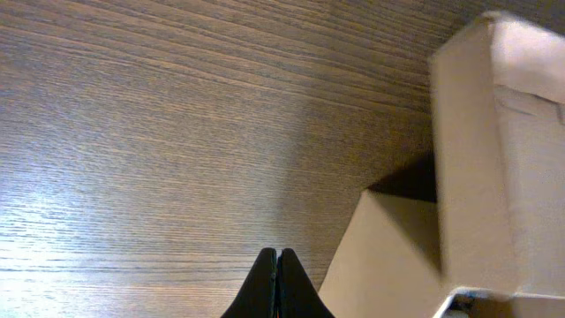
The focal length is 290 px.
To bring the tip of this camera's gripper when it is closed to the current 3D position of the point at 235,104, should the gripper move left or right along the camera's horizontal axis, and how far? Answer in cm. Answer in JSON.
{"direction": "left", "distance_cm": 3.1}

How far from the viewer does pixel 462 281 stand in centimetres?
14.1

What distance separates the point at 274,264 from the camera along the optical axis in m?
0.080

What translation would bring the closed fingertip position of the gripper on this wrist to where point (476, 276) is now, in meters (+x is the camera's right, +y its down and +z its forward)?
(0.094, 0.022, 0.042)

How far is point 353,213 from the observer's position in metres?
0.241

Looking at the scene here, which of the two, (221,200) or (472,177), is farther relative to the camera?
(221,200)

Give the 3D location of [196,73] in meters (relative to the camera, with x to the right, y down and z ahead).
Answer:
(-0.054, -0.053, 0.175)

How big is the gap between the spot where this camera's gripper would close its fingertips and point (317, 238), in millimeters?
157

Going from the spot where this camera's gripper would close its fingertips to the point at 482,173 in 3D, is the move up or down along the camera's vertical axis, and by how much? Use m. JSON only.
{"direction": "up", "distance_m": 0.027}

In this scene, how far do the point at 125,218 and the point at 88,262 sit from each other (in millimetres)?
51

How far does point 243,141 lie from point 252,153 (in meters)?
0.011

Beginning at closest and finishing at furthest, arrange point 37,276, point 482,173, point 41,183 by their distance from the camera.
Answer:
1. point 482,173
2. point 41,183
3. point 37,276

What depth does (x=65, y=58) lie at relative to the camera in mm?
160

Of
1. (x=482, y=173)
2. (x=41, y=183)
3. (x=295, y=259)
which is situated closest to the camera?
(x=295, y=259)

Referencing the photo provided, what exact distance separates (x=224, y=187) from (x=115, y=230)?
0.087 m

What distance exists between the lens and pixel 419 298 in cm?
15.9

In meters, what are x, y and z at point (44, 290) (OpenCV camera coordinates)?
(-0.187, 0.101, 0.221)

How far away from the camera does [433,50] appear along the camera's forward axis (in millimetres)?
193

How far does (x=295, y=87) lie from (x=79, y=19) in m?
0.127

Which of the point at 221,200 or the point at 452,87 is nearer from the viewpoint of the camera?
the point at 452,87

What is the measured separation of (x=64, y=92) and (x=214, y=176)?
10.2 cm

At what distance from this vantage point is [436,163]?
9.18 inches

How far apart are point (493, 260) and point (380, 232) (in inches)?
2.97

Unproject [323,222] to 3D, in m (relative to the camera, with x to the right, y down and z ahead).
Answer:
(0.033, 0.052, 0.239)

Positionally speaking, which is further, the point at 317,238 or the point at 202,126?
the point at 317,238

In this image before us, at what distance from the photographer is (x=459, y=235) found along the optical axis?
0.478 ft

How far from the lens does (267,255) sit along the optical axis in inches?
3.35
